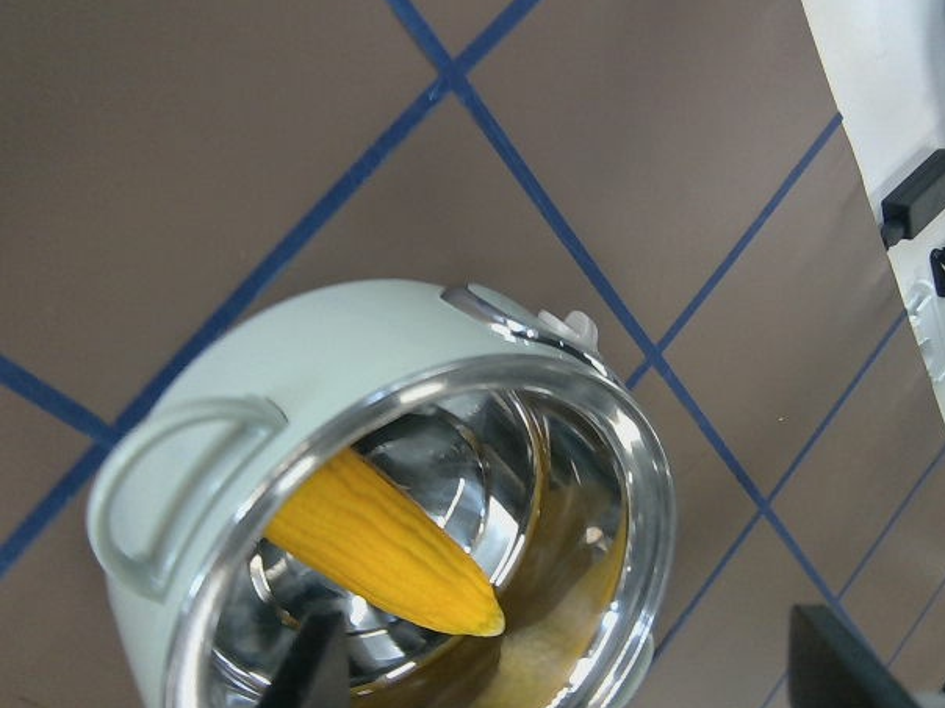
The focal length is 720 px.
Query: tcp to the corn seen at 349,525 along the approach axis, how far
Measure in centimetres. Tell me briefly.
Result: 14.2 centimetres from the fingertips.
Query: quick check: the corn seen at 349,525 left or right of the tool tip
Tell me briefly.
Result: My answer: left.
